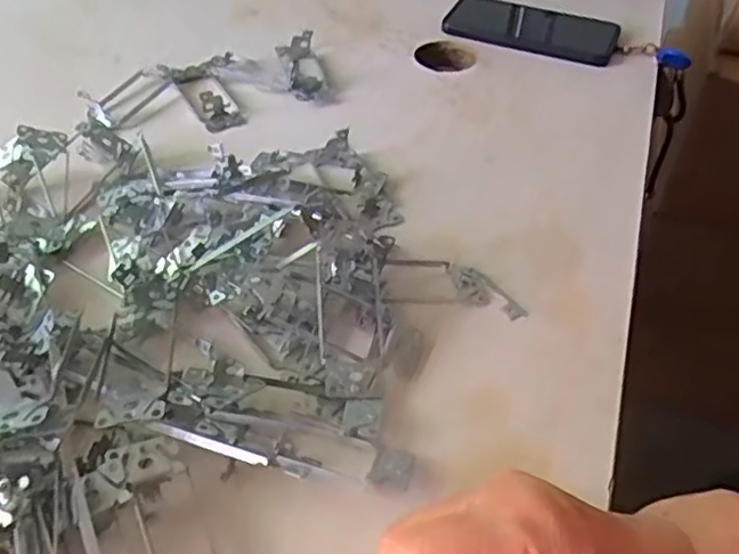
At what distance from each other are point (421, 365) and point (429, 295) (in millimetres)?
51

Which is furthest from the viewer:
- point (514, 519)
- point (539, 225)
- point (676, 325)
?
point (676, 325)

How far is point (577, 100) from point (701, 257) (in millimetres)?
493

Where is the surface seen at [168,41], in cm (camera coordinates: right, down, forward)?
(-19.3, -22.6, 65.6)

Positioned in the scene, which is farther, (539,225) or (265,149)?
(265,149)

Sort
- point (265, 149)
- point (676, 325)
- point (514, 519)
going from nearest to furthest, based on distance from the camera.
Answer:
point (514, 519)
point (265, 149)
point (676, 325)

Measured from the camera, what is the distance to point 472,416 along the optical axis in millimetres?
373

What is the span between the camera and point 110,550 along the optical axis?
31.1 cm

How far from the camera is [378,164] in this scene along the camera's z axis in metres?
0.53

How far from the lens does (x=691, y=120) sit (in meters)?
0.84

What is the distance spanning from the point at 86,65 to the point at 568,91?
17.18 inches

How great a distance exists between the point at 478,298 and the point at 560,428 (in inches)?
3.88

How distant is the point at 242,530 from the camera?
1.052 ft

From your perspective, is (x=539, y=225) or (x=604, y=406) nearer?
(x=604, y=406)

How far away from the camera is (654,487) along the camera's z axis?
123.0 centimetres

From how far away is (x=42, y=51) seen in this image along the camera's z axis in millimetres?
626

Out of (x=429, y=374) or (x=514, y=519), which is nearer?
(x=514, y=519)

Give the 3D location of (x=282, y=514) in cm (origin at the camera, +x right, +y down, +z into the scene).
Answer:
(-4.2, 11.3, 32.7)

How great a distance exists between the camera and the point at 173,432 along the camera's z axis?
331mm

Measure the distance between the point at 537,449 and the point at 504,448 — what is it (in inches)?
0.70

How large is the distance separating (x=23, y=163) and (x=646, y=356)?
3.264 ft

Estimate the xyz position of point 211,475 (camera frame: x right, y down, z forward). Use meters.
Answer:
(-0.078, 0.098, 0.337)

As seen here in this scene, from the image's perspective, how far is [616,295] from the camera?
0.43 meters
